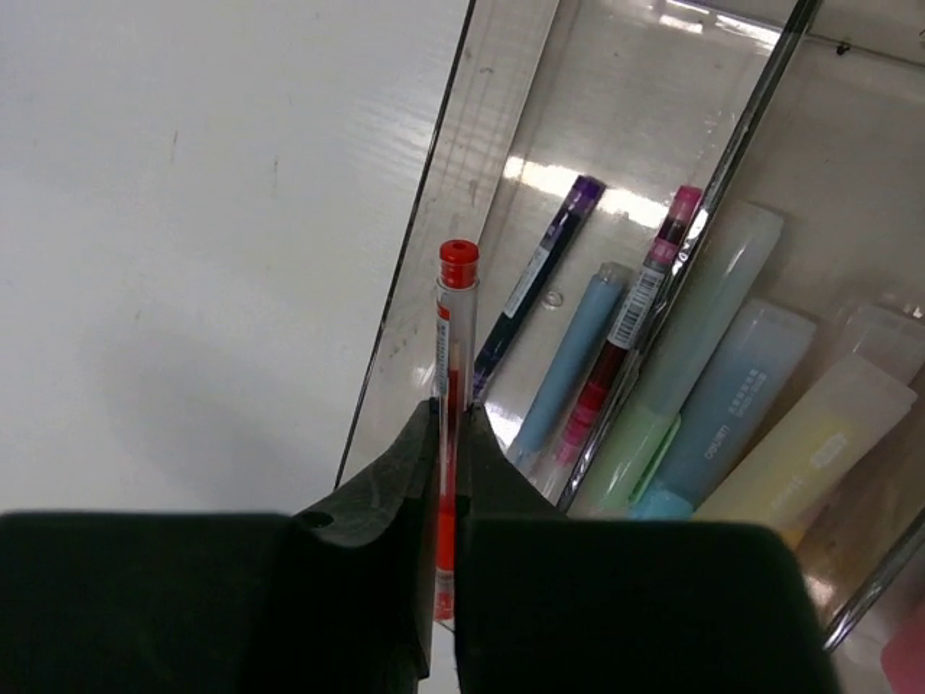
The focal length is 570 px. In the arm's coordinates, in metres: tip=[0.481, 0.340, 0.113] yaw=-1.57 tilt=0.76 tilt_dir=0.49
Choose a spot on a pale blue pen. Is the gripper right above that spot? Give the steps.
Pale blue pen: pixel (593, 317)
Where the gripper would land: (551, 347)
Error right in the picture ≈ 0.019 m
Error up in the picture ≈ 0.015 m
Picture right, in the arm's axes = (cos(yaw), sin(yaw)) = (cos(-1.57), sin(-1.57)) = (0.001, -1.000)
Picture up, in the arm's axes = (-sin(yaw), cos(yaw)) = (1.000, 0.001)
Move = error right × picture right + error up × picture up = 0.019 × (0.001, -1.000) + 0.015 × (1.000, 0.001) = (0.015, -0.019) m
New position = tip + move = (0.481, 0.340) + (0.015, -0.019) = (0.496, 0.321) m
Distance to move = √(0.015² + (-0.019)²) = 0.024 m
Lined up (within 0.02 m)? 0.024 ≥ 0.02, so no
